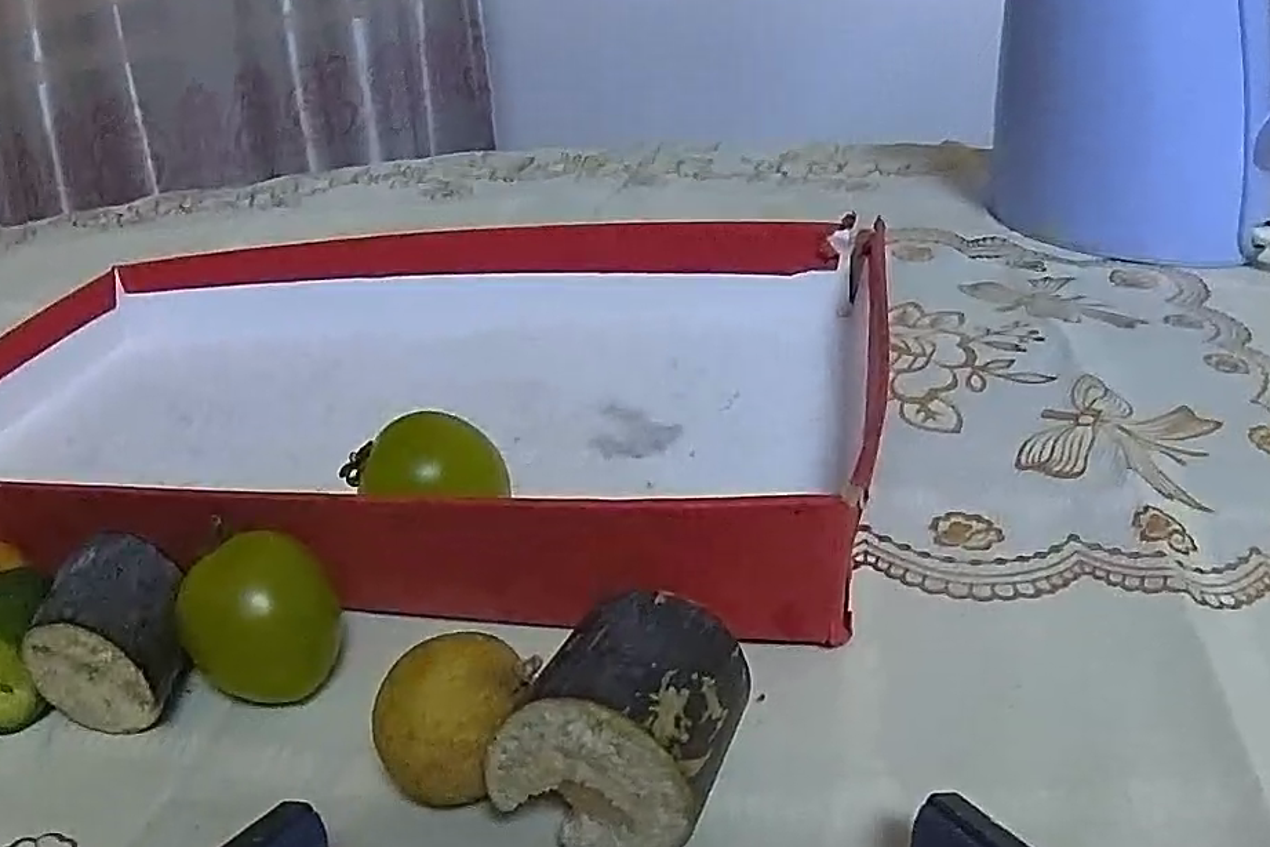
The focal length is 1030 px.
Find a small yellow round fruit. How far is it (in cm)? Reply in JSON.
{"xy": [446, 715], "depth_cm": 17.1}
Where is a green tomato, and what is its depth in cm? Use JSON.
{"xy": [259, 618], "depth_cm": 19.6}
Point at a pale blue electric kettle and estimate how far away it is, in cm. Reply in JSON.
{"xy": [1142, 32], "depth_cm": 38.2}
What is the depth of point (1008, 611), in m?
0.217
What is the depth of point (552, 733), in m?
0.159
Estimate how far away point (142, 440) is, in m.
0.324
